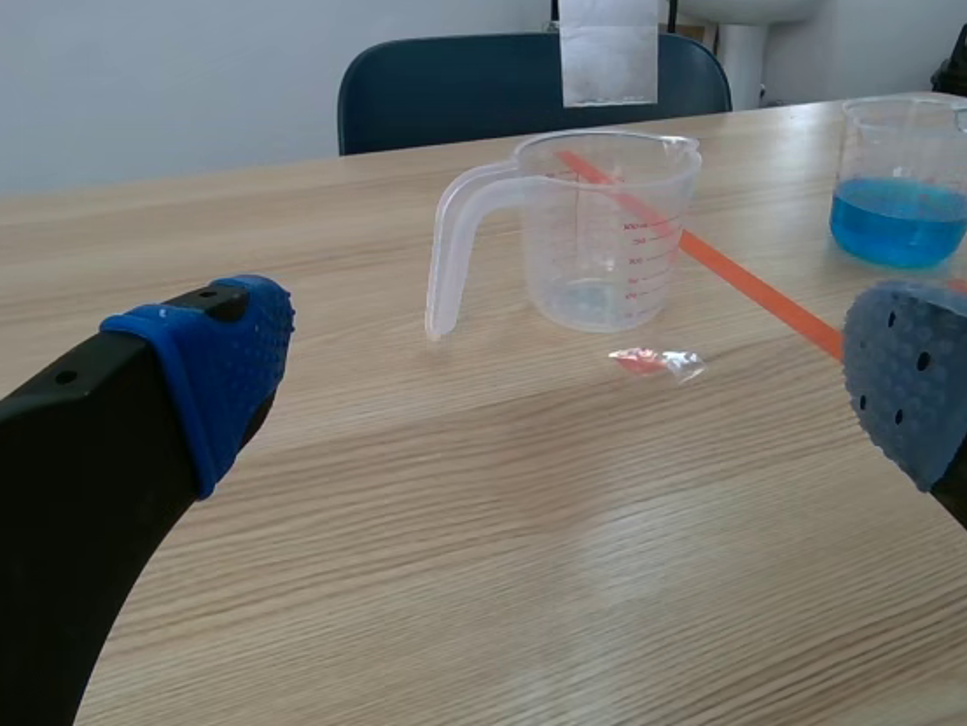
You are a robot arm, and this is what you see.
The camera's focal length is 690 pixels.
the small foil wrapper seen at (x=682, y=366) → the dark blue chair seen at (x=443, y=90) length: 492 mm
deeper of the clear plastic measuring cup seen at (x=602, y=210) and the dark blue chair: the dark blue chair
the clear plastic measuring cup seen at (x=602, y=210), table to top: 88 mm
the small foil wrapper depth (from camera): 334 mm
